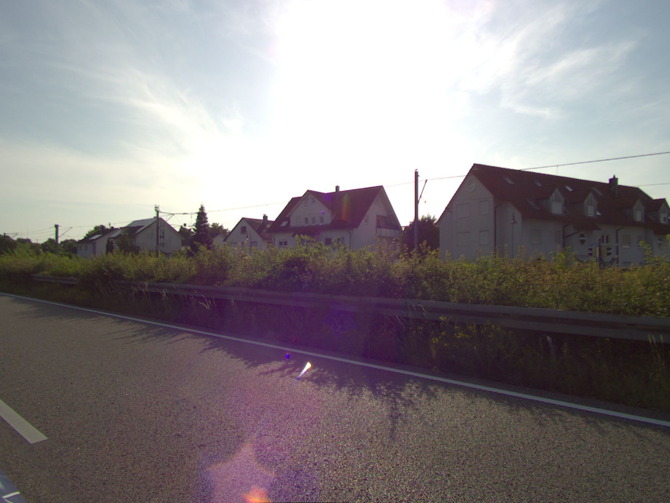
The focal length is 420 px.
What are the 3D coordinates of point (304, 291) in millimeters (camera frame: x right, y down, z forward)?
(-574, 731, 7803)

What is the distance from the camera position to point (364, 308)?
6945 mm

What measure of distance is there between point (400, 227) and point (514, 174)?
16.9m

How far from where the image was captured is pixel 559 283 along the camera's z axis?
5.88 m

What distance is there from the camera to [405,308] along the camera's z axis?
658 centimetres

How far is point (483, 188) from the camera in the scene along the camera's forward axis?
40.2 metres

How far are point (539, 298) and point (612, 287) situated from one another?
104cm

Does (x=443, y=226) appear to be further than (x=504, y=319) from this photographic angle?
Yes

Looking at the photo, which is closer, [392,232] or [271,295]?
[271,295]

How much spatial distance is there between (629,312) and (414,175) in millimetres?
21314

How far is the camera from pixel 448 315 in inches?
239

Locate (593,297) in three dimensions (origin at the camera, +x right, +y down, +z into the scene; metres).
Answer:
(3.16, 0.55, 5.36)

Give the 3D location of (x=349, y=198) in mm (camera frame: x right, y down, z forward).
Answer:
(1876, -6776, 54992)

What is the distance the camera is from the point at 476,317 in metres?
5.85

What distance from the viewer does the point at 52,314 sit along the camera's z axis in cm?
1073

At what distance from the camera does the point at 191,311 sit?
9.71 m

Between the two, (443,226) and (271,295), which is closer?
(271,295)

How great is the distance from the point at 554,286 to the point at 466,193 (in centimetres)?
3754

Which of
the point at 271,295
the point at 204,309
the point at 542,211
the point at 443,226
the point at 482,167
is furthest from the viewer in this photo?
the point at 443,226

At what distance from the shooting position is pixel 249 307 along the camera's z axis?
29.7 ft

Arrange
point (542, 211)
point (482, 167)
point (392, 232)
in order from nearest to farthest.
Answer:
point (542, 211), point (482, 167), point (392, 232)

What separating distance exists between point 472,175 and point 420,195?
17.9 metres

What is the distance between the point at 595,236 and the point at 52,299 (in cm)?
4606
